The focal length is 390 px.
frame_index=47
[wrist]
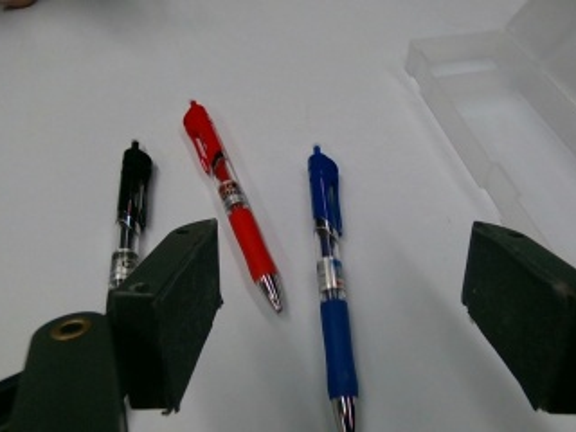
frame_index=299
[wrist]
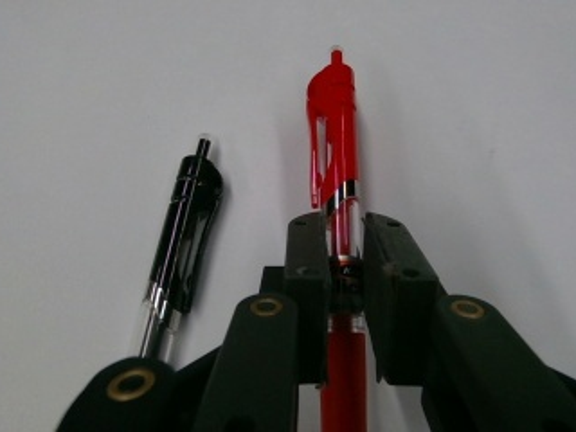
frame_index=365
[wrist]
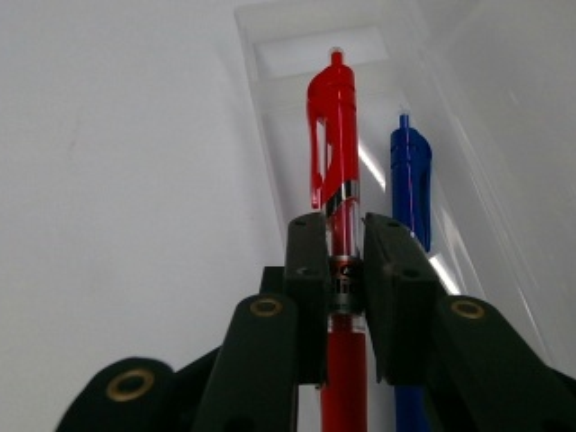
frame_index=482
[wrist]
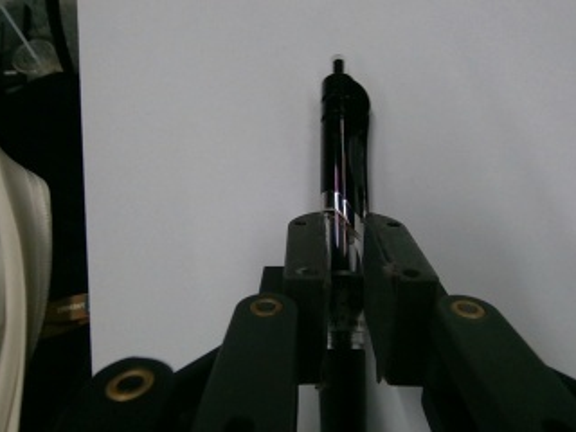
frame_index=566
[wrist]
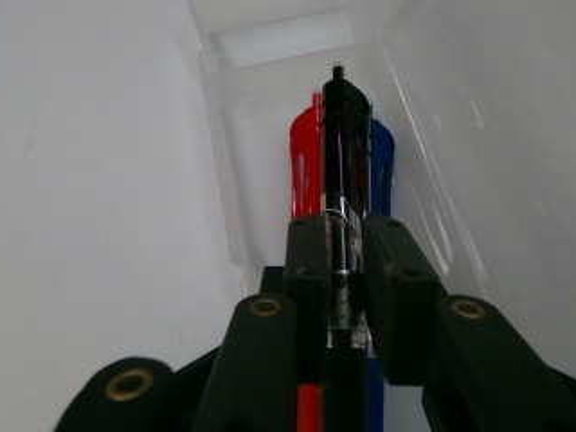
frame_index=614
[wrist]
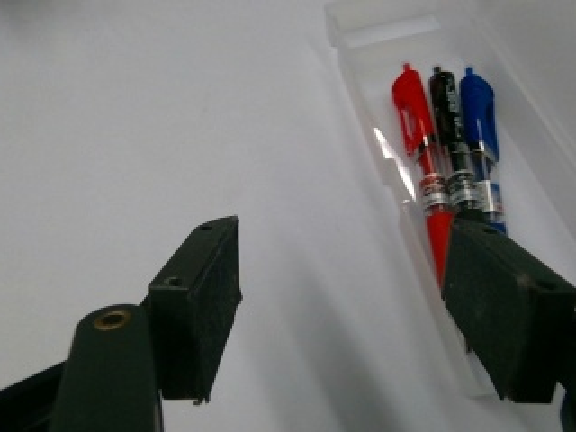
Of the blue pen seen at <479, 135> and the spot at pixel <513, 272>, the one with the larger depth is the blue pen seen at <479, 135>.
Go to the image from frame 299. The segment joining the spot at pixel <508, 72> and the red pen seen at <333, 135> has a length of 3.9 inches.
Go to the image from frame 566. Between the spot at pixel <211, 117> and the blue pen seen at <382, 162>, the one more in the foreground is the blue pen seen at <382, 162>.
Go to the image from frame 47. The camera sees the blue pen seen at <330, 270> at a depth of 6.8 inches.
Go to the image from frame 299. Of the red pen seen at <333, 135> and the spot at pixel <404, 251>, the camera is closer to the spot at pixel <404, 251>.
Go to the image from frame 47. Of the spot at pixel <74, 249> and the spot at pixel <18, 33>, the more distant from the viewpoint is the spot at pixel <18, 33>.
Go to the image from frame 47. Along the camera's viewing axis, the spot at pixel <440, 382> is 6.1 inches out.
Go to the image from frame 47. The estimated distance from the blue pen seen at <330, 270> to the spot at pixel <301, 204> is 1.9 inches.
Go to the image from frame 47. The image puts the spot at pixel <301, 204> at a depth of 8.2 inches.
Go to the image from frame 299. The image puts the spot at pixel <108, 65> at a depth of 6.4 inches.
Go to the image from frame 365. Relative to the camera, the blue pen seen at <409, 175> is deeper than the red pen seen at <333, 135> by 1.7 inches.
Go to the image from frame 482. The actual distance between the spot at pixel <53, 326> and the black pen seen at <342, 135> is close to 7.5 inches.
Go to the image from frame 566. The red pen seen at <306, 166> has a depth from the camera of 5.0 inches.
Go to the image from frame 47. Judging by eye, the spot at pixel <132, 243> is 7.3 inches from the camera.
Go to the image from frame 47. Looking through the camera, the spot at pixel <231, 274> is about 7.3 inches away.
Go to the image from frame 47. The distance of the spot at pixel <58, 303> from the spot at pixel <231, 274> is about 3.0 inches.
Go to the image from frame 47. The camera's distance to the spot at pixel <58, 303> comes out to 7.0 inches.
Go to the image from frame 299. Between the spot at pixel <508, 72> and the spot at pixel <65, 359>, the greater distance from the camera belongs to the spot at pixel <508, 72>.
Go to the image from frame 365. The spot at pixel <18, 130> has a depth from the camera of 6.9 inches.
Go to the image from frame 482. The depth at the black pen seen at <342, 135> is 4.2 inches.
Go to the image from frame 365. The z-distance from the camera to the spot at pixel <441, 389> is 2.5 inches.
